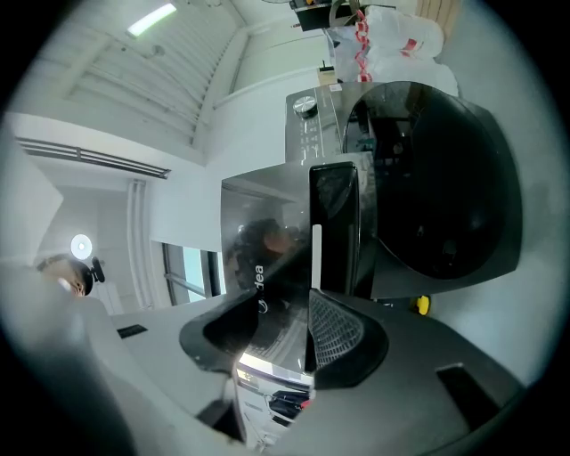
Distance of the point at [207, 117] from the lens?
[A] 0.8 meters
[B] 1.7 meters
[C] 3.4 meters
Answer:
B
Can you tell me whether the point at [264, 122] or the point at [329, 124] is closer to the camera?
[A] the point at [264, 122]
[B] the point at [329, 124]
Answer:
B
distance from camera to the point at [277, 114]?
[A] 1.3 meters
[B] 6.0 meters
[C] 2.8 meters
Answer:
A
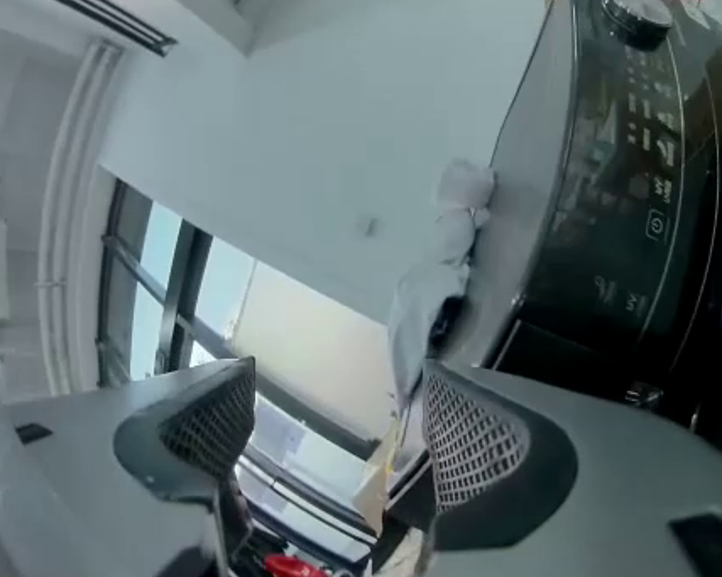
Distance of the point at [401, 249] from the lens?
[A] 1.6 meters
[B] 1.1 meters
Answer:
B
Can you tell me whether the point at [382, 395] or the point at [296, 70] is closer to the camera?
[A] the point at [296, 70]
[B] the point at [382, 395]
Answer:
A
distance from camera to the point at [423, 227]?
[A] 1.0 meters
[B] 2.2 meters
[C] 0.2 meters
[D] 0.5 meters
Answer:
A
